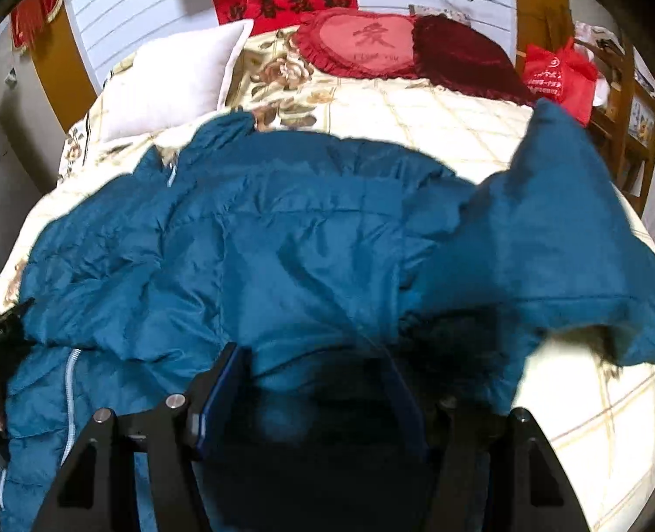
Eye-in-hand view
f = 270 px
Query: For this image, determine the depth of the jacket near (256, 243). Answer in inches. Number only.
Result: 6.0
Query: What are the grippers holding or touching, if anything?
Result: The black grippers at the bottom appear to be at the lower part of the blue padded jacket, though it's hard to tell whether they are gripping it.
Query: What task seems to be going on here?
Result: Someone or a robot seems to be folding or arranging a piece of clothing on a bed.
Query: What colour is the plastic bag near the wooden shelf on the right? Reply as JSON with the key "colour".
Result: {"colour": "red"}
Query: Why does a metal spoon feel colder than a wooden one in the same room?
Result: Metal conducts heat away from your hand faster than wood does, so it feels colder even at the same temperature.
